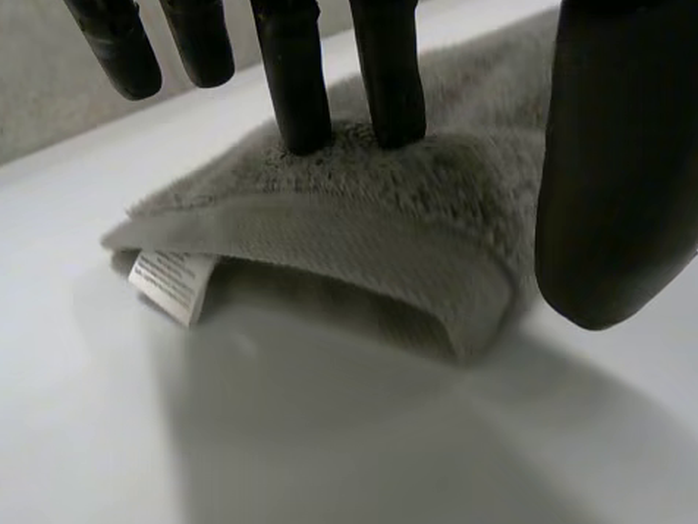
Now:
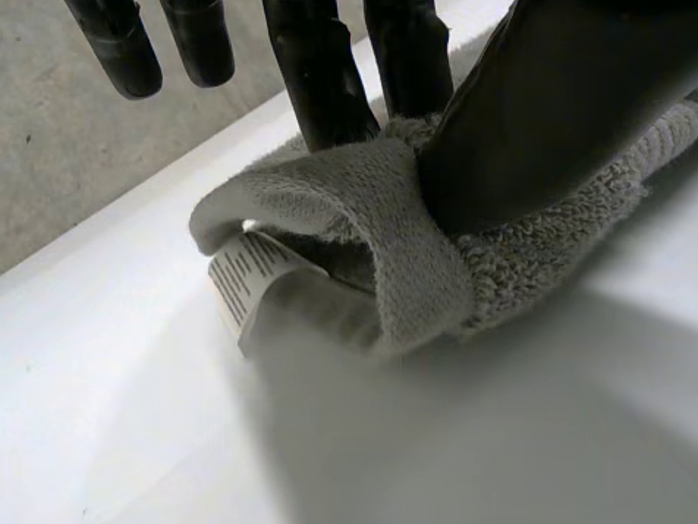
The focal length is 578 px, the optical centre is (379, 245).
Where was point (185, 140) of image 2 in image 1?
[122, 104]
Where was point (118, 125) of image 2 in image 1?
[54, 77]
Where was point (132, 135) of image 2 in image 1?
[68, 90]
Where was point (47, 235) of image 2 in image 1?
out of view
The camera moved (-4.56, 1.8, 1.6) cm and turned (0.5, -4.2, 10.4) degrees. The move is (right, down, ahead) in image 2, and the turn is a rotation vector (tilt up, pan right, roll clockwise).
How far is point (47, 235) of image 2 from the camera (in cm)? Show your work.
Match in image 1: out of view, so can't triangulate
Depth by eye ≈ 62.1 cm
